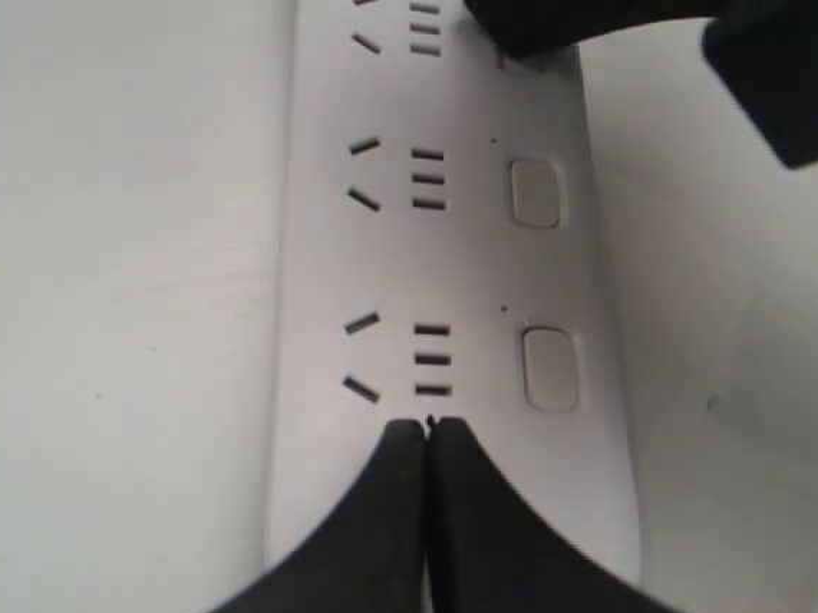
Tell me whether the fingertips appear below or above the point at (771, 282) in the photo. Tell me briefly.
In the photo, the fingertips are below the point at (771, 282).
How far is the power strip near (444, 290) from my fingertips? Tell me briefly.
From the fingertips, the distance to the power strip near (444, 290) comes to 1.8 inches.
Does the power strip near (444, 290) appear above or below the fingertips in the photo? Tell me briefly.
The power strip near (444, 290) appears above the fingertips in the photo.
